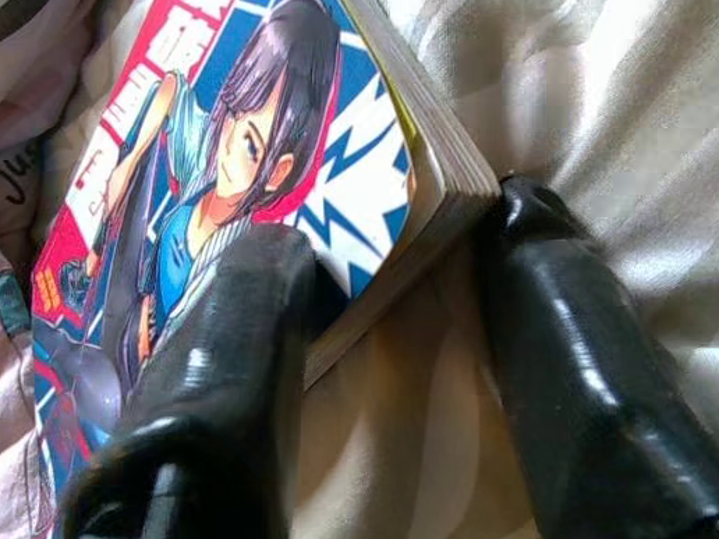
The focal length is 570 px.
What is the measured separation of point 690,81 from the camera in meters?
0.074

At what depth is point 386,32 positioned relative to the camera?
0.103 metres

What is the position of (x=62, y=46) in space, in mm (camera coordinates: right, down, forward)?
(-141, -105, 270)

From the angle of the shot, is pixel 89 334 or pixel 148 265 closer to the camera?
pixel 148 265

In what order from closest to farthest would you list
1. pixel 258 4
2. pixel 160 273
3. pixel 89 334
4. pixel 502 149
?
pixel 502 149 < pixel 258 4 < pixel 160 273 < pixel 89 334

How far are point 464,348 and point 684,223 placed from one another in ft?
0.128

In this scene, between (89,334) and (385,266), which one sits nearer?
(385,266)

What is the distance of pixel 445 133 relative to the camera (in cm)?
9.6

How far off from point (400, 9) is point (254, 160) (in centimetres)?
4.5

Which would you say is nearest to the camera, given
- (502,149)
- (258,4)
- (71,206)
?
(502,149)

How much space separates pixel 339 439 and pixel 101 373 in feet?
0.354

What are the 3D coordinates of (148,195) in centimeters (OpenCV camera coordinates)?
(-6.5, -2.3, 17.4)

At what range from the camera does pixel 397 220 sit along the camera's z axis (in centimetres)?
9.0

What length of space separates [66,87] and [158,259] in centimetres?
17.2

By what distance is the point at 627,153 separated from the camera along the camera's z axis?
0.080 m

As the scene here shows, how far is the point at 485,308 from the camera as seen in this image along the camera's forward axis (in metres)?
0.096

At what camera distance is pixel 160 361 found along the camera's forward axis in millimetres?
69

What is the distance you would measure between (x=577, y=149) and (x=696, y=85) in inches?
0.70

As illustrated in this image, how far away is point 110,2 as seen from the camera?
24.9cm

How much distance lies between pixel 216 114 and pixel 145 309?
0.195 feet

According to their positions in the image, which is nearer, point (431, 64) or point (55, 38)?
point (431, 64)

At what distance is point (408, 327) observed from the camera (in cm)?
9.9

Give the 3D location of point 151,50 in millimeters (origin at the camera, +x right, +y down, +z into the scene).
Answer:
(-69, -72, 188)
